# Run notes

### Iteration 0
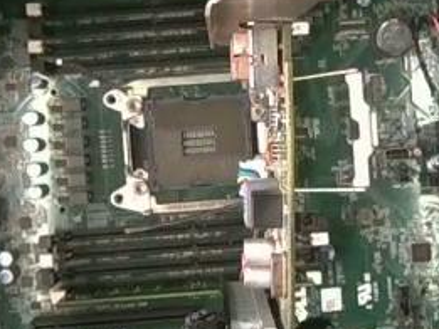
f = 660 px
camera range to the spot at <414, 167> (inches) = 14.8
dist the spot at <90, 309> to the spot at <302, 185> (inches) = 5.4
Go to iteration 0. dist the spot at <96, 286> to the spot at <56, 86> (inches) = 4.5

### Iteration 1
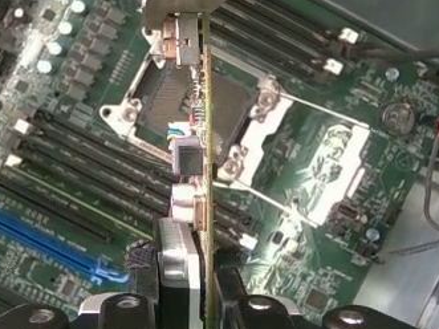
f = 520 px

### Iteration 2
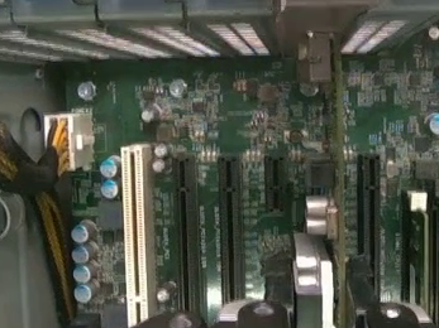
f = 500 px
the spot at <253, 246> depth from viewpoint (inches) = 9.0
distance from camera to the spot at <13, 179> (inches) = 6.8
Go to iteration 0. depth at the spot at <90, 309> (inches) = 14.7
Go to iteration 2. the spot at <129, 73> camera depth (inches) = 9.0
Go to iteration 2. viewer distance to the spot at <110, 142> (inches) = 9.2
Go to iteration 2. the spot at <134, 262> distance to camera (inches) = 8.9
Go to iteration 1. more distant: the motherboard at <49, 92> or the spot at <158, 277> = motherboard at <49, 92>
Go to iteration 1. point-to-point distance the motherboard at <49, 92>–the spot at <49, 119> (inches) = 0.7
